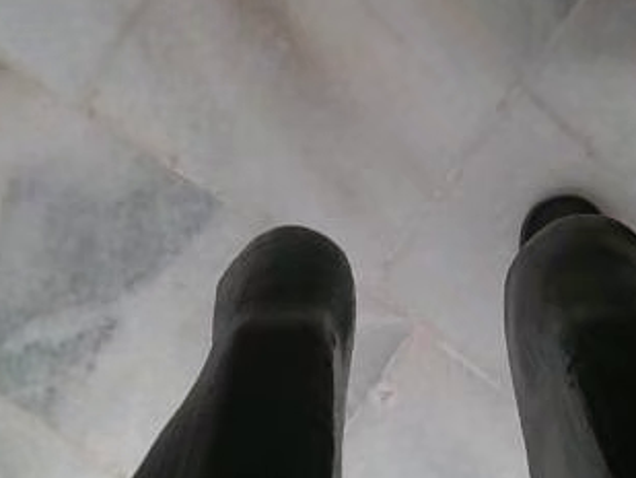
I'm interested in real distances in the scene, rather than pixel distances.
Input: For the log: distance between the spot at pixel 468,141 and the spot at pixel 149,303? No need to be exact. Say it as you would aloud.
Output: Two hundred seventy-seven millimetres.
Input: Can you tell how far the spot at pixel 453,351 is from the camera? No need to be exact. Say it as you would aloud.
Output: Six hundred twenty-one millimetres.
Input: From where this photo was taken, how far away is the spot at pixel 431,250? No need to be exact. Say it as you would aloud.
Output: Six hundred thirteen millimetres.
